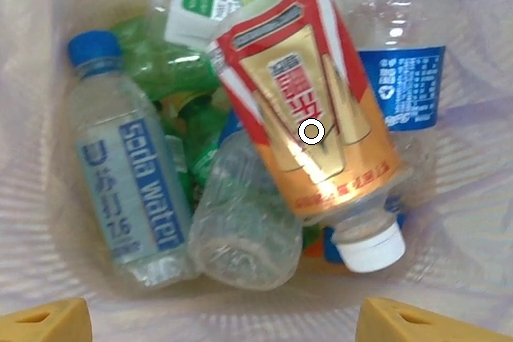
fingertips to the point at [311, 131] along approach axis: 9.2 centimetres
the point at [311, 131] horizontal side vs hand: right
